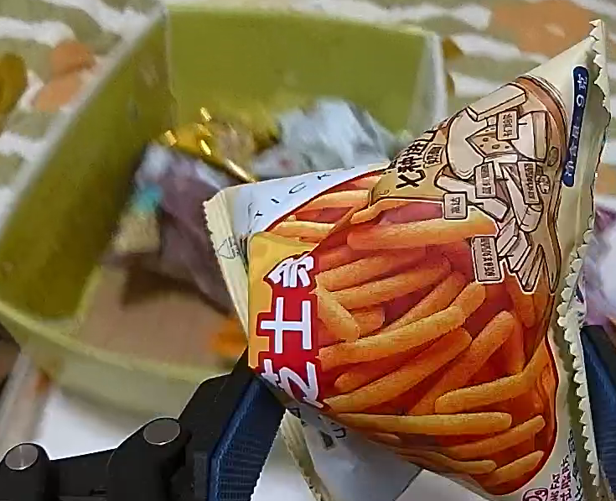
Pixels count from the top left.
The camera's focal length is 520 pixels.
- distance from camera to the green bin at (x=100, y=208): 39.2 centimeters.
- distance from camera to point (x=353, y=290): 9.2 centimeters.
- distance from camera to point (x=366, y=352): 9.0 centimeters.
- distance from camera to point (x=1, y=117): 81.7 centimeters.
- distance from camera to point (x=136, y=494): 6.8 centimeters.
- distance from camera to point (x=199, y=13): 41.9 centimeters.
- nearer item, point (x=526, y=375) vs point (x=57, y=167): Point (x=526, y=375).
